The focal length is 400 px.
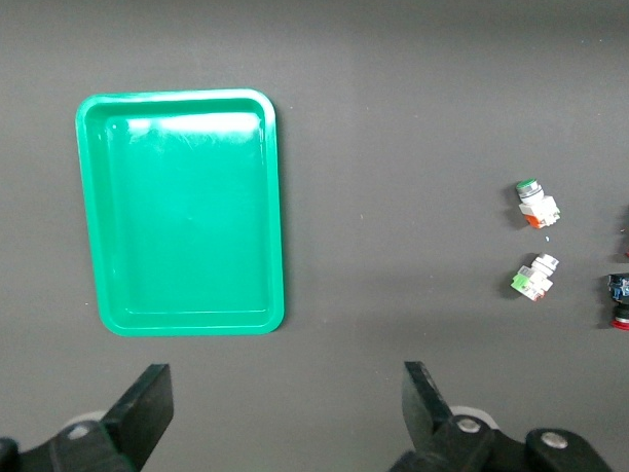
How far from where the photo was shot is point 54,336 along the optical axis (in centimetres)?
60.2

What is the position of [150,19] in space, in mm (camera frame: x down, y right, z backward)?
(-288, -218, -525)

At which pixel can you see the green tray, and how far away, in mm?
(182, 209), 564 mm

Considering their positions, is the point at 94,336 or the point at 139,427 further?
the point at 94,336

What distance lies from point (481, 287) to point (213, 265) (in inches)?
15.29

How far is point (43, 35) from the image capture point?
532mm

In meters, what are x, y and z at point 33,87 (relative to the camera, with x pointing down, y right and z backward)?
(-0.204, -0.387, -0.543)

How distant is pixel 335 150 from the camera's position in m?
0.546

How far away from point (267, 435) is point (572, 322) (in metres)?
0.491

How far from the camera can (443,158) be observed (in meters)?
0.545

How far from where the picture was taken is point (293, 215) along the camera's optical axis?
1.844ft

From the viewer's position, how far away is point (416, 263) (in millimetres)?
569

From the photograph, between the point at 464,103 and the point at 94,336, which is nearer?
the point at 464,103

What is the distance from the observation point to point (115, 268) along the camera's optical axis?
1.868 ft

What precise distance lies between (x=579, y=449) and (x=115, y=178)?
59.4 cm

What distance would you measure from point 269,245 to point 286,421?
0.284 meters

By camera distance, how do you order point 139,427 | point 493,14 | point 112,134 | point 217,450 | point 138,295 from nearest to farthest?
point 139,427
point 493,14
point 112,134
point 138,295
point 217,450

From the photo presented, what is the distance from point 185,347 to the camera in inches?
23.56
